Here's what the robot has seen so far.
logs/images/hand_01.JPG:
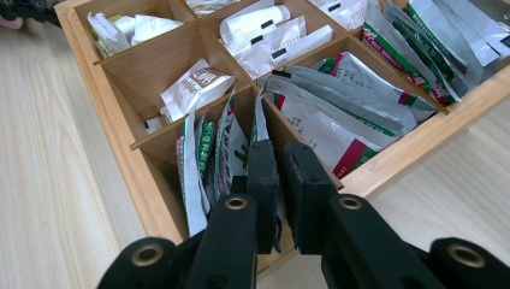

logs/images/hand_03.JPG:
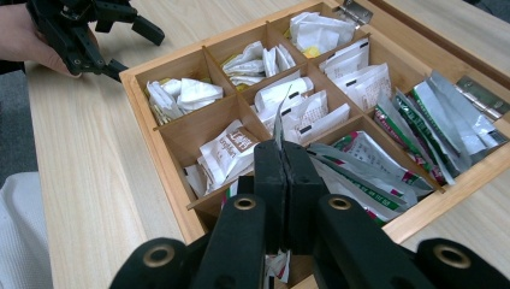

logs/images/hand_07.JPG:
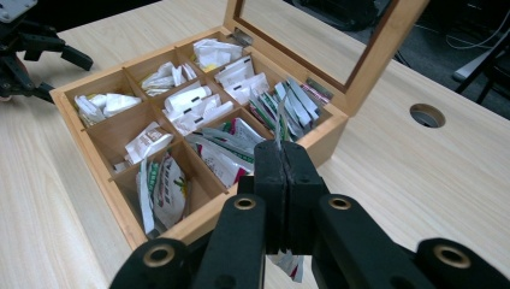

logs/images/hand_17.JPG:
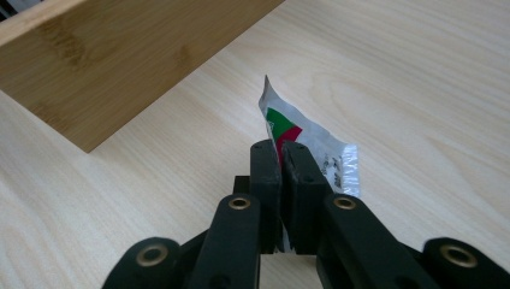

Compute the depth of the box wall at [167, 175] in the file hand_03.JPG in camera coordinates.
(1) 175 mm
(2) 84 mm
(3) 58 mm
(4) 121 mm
1
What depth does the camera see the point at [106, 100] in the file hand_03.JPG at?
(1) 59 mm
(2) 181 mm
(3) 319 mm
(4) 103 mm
3
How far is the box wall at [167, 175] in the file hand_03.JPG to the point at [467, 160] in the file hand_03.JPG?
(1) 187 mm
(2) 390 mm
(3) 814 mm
1
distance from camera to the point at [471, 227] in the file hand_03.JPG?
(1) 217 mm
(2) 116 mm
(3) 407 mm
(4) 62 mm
1
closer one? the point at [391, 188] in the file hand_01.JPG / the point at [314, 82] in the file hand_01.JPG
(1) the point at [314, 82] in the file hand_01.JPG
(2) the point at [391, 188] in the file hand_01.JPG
1
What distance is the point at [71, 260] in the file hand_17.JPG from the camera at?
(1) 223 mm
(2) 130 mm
2
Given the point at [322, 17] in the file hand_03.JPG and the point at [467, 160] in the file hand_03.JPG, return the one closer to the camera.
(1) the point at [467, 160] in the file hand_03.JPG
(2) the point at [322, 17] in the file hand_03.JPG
1
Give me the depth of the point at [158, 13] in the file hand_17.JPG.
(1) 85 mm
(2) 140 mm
2
